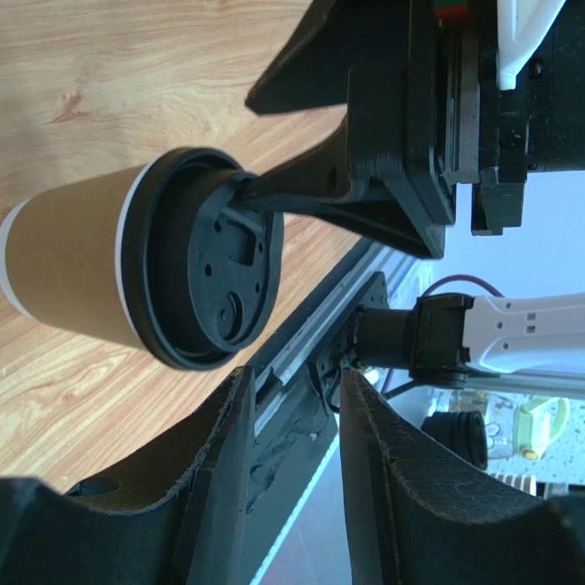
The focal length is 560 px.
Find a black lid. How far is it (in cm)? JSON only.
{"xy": [199, 246], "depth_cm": 19.4}
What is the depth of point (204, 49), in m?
0.37
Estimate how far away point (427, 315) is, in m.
0.53
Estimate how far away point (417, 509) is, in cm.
5.6
